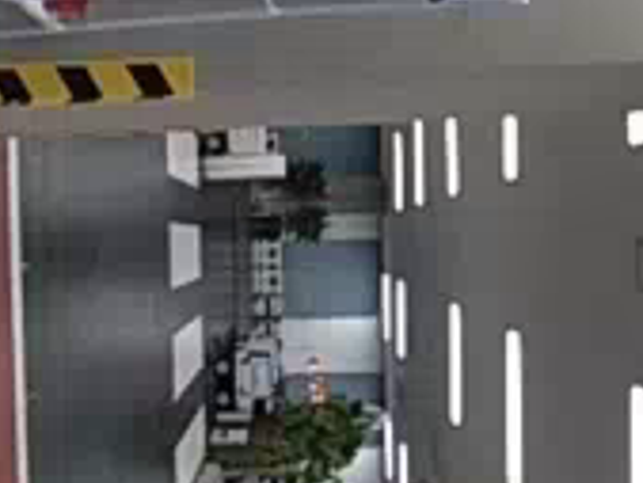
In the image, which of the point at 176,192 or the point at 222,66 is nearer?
the point at 222,66

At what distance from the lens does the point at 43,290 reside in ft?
10.816

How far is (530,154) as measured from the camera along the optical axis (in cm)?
606.5

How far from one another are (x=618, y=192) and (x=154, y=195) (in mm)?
3081

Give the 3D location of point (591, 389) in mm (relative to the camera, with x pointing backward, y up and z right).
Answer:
(-4895, -845, 1507)

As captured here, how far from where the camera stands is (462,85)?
7.559 ft

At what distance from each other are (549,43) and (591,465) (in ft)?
11.329

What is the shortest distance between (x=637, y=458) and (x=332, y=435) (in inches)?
198.80

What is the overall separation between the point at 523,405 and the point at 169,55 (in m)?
4.941

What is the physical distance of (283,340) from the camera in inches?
398.17

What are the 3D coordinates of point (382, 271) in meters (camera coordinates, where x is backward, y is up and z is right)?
(-10.123, -0.369, 0.691)

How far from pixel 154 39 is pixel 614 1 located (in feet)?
3.717

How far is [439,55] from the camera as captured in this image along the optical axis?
210.2cm

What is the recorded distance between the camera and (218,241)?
9447 millimetres

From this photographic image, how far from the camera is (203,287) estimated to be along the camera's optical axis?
28.162 ft

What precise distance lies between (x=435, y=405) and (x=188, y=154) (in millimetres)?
3821

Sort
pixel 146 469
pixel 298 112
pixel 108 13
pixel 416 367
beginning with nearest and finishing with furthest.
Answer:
pixel 108 13 → pixel 298 112 → pixel 146 469 → pixel 416 367

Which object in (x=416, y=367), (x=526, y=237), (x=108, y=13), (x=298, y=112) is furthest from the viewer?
(x=416, y=367)

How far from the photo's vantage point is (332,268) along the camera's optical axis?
10.167 metres

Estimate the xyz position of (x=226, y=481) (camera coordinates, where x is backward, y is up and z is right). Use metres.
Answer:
(-8.934, -2.632, -1.061)

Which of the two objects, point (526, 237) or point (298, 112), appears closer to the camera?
point (298, 112)

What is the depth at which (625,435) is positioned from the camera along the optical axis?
4409 mm

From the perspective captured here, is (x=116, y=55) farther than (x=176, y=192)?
No
